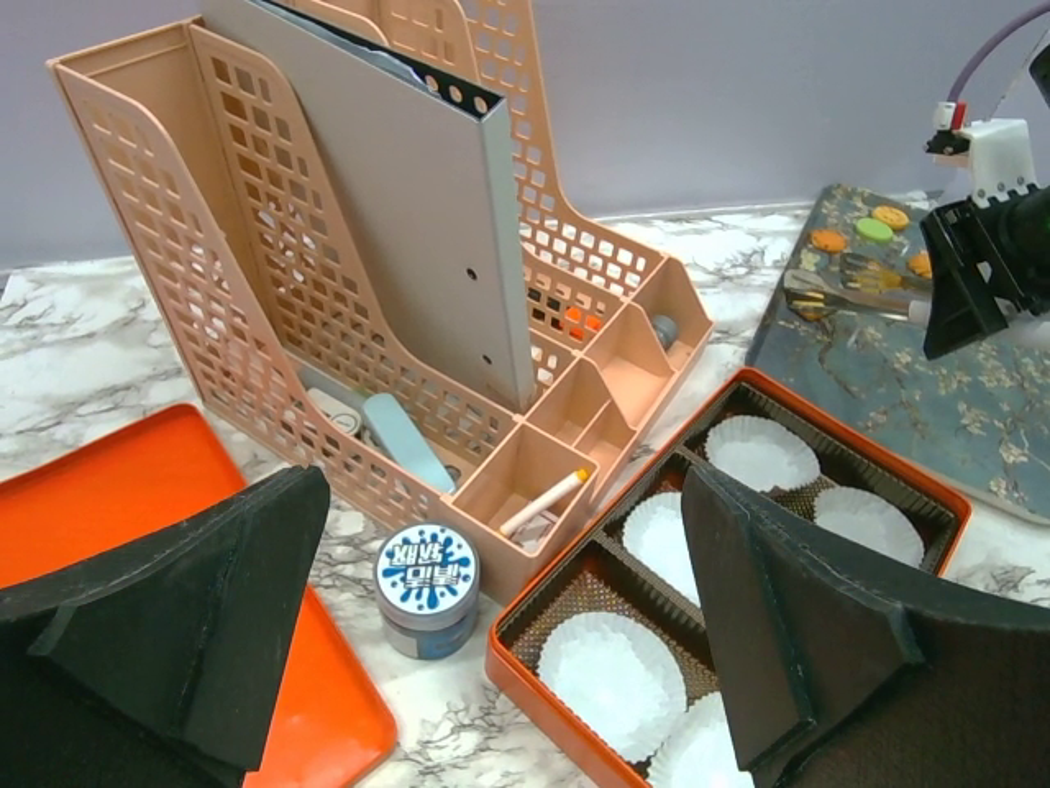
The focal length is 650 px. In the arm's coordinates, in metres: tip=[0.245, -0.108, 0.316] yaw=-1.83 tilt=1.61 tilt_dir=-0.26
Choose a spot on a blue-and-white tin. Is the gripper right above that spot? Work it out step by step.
Blue-and-white tin: pixel (429, 583)
Where the gripper would land: (471, 782)
Offset right in the picture ≈ -0.032 m
Offset up in the picture ≈ 0.090 m
Picture right, in the arm's axes = (cos(yaw), sin(yaw)) = (cos(-1.83), sin(-1.83)) = (-0.256, -0.967)
Picture up, in the arm's axes = (-sin(yaw), cos(yaw)) = (0.967, -0.256)
Move = offset right * picture right + offset up * picture up = -0.032 * (-0.256, -0.967) + 0.090 * (0.967, -0.256) = (0.095, 0.008) m
Goal = tip + move = (0.245, -0.108) + (0.095, 0.008) = (0.340, -0.100) m
Distance to move = sqrt(0.095^2 + 0.008^2) = 0.095 m
Lined up (within 0.02 m)? 0.095 >= 0.02, so no
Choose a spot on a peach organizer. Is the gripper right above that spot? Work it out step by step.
Peach organizer: pixel (191, 123)
Where the gripper would land: (471, 782)
Offset right in the picture ≈ -0.202 m
Offset up in the picture ≈ 0.317 m
Picture right, in the arm's axes = (cos(yaw), sin(yaw)) = (cos(-1.83), sin(-1.83)) = (-0.256, -0.967)
Picture up, in the arm's axes = (-sin(yaw), cos(yaw)) = (0.967, -0.256)
Move = offset right * picture right + offset up * picture up = -0.202 * (-0.256, -0.967) + 0.317 * (0.967, -0.256) = (0.358, 0.114) m
Goal = tip + move = (0.245, -0.108) + (0.358, 0.114) = (0.603, 0.006) m
Distance to move = sqrt(0.358^2 + 0.114^2) = 0.376 m
Lined up (within 0.02 m)? 0.376 >= 0.02, so no
